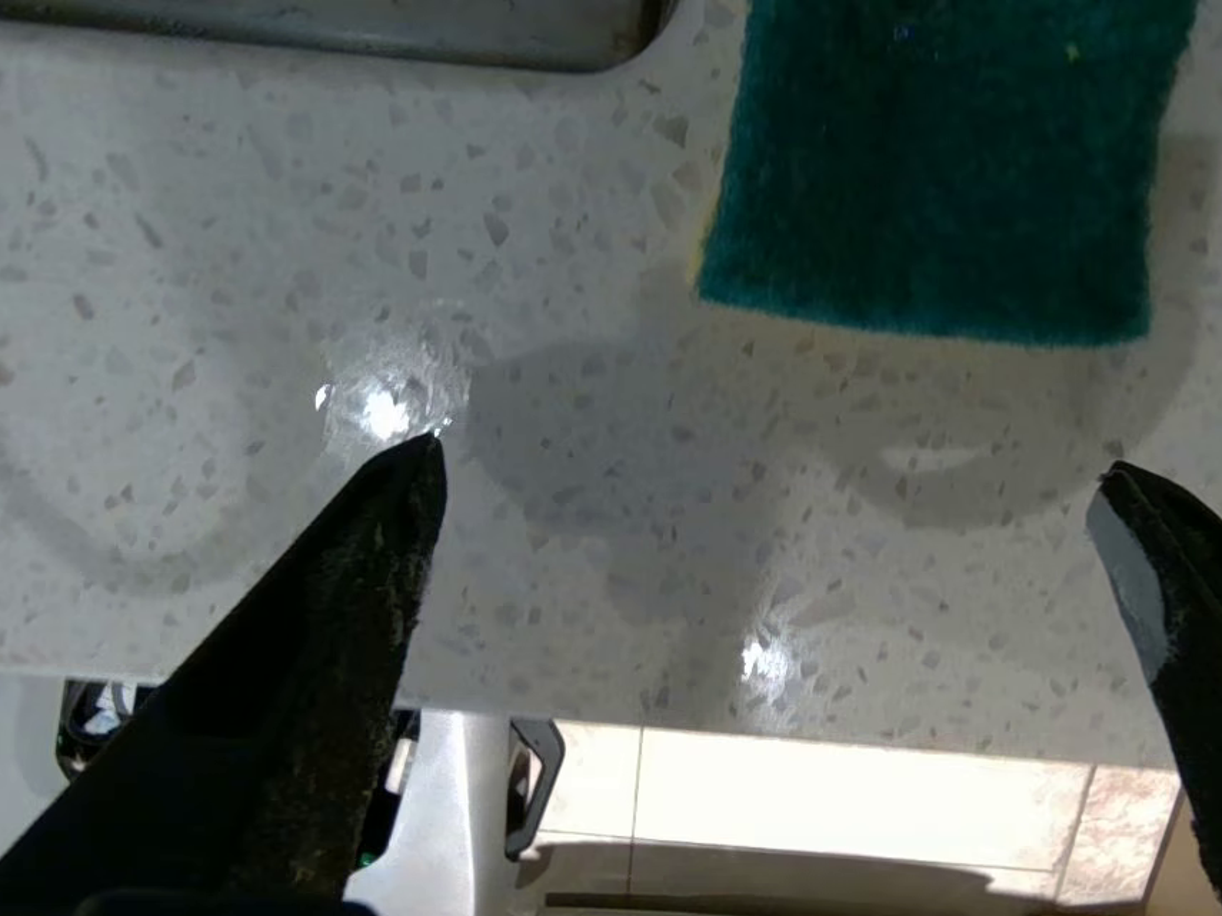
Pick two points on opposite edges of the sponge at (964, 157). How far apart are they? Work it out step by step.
Physical size ≈ 5.7 cm
Edge pixels: (729, 134), (1153, 177)
Size in the image = √((1153 - 729)² + (177 - 134)²) = 426 px
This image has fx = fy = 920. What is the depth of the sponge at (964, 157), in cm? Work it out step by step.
Distance = focal length × physical size / size in the image = 920 × 5.7 / 426 = 12.3 cm
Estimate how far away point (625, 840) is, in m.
1.19
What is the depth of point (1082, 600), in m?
0.15
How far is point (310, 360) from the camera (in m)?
0.14
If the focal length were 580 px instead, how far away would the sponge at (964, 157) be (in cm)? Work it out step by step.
Distance = focal length × physical size / size in the image = 580 × 5.7 / 426 = 7.8 cm
